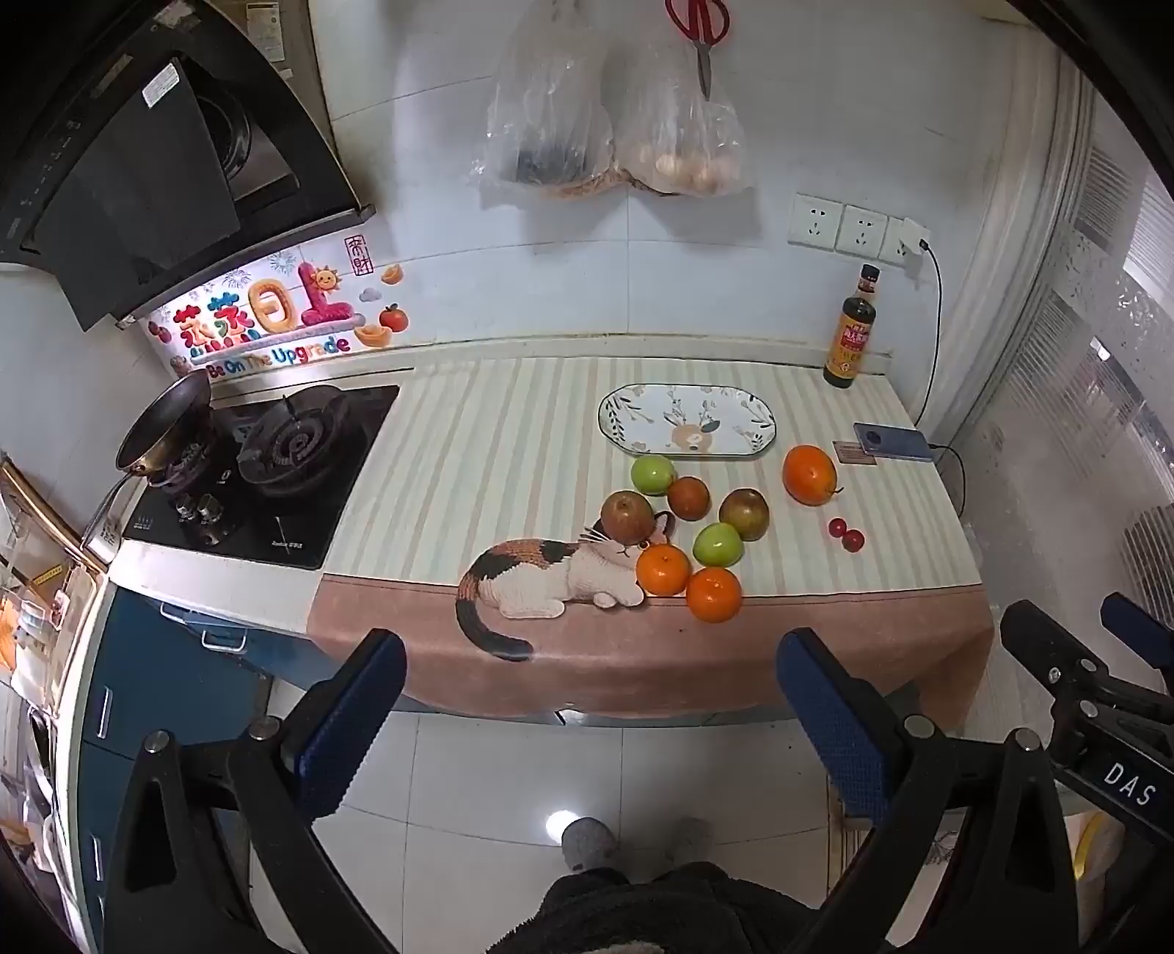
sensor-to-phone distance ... 65.7 cm
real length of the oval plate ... 28.6 cm
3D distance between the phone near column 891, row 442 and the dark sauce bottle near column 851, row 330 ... 20.7 cm
